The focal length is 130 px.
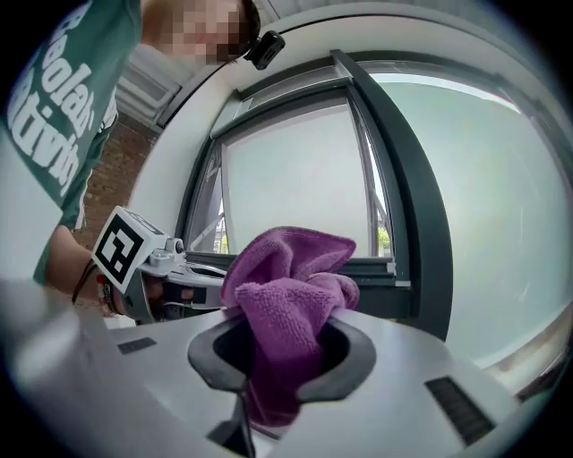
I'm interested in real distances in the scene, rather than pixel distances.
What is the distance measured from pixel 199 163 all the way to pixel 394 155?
2.909 ft

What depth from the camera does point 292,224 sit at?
0.52m

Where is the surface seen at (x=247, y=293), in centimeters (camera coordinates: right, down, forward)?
(-2.0, 3.2, 6.5)

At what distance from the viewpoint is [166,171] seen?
0.52m

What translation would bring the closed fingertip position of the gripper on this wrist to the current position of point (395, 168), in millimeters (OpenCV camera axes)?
(255, -196, 136)

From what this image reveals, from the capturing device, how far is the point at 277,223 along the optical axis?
548 millimetres

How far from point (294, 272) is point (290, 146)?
2.112 ft

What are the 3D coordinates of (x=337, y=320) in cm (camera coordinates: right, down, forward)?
(2.8, 4.8, 6.2)

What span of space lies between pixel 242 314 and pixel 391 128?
45.8 centimetres

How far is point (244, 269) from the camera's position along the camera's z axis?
0.283 feet

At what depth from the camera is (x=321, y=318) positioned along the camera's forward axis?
0.199 feet

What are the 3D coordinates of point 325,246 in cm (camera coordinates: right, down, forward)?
(3.1, 1.2, 10.6)

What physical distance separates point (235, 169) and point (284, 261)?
0.78 metres

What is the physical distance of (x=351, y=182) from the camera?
0.45 metres

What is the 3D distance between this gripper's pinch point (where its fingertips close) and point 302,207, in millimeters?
440

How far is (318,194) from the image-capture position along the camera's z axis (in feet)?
1.62

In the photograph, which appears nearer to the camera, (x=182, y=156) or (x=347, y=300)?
(x=347, y=300)

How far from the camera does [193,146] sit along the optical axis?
64.1 cm

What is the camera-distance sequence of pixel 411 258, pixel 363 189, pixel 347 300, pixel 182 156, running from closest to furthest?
pixel 347 300
pixel 411 258
pixel 363 189
pixel 182 156

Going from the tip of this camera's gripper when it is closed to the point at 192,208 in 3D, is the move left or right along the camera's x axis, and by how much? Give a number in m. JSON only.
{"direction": "left", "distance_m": 0.474}

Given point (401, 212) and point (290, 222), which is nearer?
point (401, 212)

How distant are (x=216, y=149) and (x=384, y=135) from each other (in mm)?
854

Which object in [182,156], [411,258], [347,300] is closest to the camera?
[347,300]

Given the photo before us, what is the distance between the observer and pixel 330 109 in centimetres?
50.9

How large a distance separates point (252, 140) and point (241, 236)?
55.5 cm

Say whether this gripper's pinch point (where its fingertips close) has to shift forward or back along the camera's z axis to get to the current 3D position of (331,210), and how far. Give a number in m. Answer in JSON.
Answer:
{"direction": "forward", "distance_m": 0.361}

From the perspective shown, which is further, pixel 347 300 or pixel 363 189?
pixel 363 189
